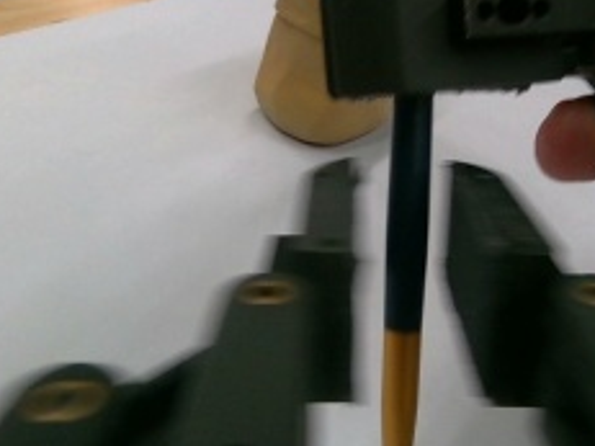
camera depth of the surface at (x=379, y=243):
255 mm
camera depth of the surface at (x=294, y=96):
288 mm
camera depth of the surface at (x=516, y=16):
87 mm
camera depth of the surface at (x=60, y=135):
288 mm
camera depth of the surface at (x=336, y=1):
90 mm
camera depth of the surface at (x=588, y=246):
269 mm
